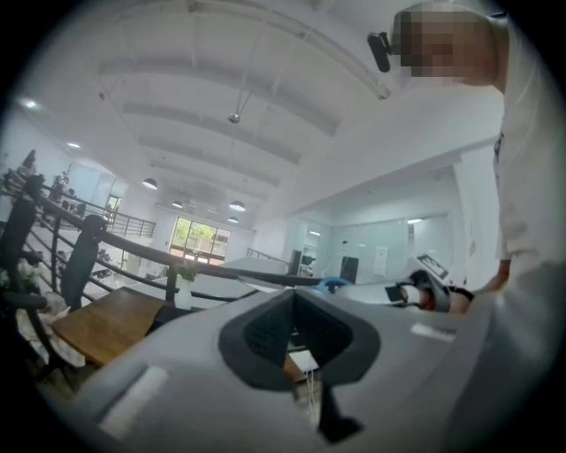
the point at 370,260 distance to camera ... 11 ft.
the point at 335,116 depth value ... 7 ft.
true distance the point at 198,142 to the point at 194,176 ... 7 ft.
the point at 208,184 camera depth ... 18 ft.
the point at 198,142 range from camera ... 11 ft.
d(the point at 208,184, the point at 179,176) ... 5 ft.
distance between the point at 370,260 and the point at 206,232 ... 25 ft.
